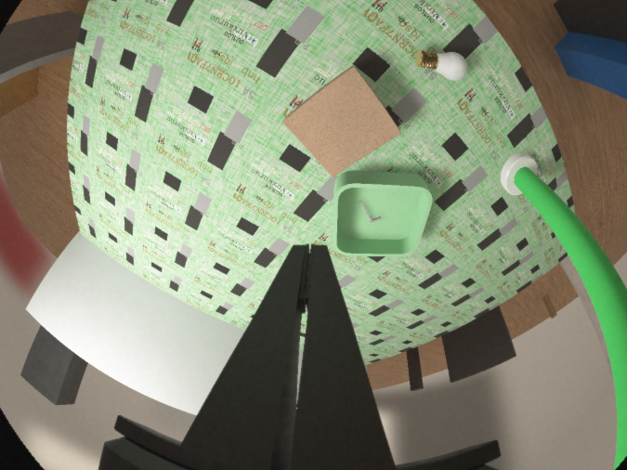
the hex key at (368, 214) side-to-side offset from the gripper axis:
Right 8cm
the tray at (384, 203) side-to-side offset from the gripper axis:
Right 11cm
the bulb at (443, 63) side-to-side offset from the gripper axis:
Right 16cm
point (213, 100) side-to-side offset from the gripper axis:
Left 18cm
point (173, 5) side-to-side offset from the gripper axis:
Left 24cm
